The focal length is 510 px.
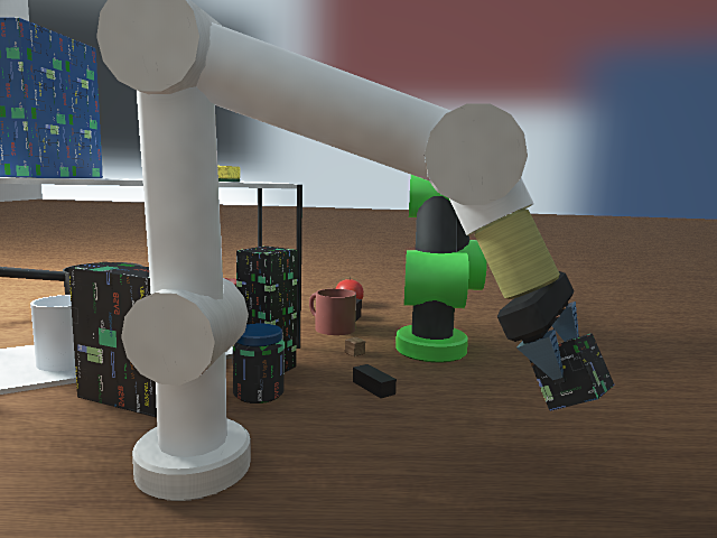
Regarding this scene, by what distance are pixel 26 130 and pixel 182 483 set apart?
542mm

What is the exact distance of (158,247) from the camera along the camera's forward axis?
49.3 cm

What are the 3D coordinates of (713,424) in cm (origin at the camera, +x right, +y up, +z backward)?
(49.3, -21.6, -71.6)

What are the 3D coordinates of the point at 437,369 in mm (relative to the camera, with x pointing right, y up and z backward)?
(137, -174, -891)

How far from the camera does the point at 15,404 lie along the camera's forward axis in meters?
0.710

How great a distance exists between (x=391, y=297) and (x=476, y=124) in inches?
38.34

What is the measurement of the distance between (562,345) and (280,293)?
1.530ft

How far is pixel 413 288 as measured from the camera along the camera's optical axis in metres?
0.918

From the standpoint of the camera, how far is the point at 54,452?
593mm

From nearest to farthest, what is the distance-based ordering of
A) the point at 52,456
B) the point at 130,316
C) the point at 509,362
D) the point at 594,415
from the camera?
1. the point at 130,316
2. the point at 52,456
3. the point at 594,415
4. the point at 509,362

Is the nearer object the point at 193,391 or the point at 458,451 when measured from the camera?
the point at 193,391

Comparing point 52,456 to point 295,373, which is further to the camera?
point 295,373

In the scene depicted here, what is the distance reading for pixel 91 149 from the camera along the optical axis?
0.859 m

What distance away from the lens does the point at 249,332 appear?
0.734m

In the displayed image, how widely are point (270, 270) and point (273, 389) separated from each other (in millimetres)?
178

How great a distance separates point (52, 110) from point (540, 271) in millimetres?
726

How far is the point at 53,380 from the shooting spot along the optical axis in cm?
77.2

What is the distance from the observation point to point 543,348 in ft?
1.466

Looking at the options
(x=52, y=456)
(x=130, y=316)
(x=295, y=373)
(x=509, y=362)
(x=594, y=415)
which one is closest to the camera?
(x=130, y=316)

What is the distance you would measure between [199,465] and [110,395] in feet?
0.888

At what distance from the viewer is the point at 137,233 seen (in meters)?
2.672

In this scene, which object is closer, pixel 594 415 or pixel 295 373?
pixel 594 415

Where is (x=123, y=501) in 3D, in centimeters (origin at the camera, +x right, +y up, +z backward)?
(-23.2, -23.0, -50.8)
